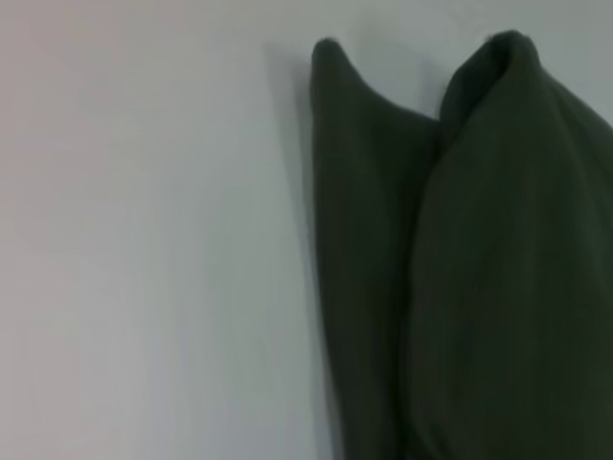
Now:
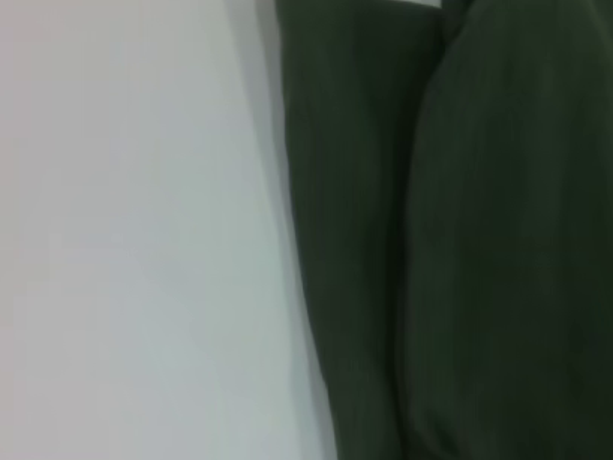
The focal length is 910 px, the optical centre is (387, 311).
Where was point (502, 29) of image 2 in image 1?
[497, 138]
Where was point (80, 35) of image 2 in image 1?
[156, 94]
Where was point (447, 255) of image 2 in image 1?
[448, 306]
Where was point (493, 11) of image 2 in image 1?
[490, 124]
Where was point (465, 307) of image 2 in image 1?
[462, 349]
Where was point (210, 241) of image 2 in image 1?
[252, 271]
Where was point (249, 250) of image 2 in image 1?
[282, 284]
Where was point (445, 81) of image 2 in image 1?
[450, 172]
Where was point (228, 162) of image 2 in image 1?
[268, 212]
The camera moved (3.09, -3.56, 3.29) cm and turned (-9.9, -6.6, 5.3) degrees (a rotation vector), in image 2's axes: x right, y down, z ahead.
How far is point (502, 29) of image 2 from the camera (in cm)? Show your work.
Same point in image 1: (497, 138)
Lens distortion: small
Without the rotation = (497, 138) rotated by (9.9, 6.6, -5.3) degrees = (589, -53)
Parallax in x = 589 − 502 = 87 px
Pixels from centre = 589 − 387 = 202 px
Depth = (focal length × move right − pixels from centre × move ahead) / parallax = (910 × 3.09 − 202 × 3.29) / 87 = (2811.9 − 664.58) / 87 = 2147.32 / 87 = 24.7 cm
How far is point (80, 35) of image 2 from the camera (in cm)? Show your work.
Same point in image 1: (156, 94)
Lens distortion: small
Without the rotation = (156, 94) rotated by (9.9, 6.6, -5.3) degrees = (228, -55)
Parallax in x = 228 − 80 = 148 px
Pixels from centre = 228 − 387 = -159 px
Depth = (focal length × move right − pixels from centre × move ahead) / parallax = (910 × 3.09 − (-159) × 3.29) / 148 = (2811.9 − (-523.11)) / 148 = 3335.01 / 148 = 22.5 cm
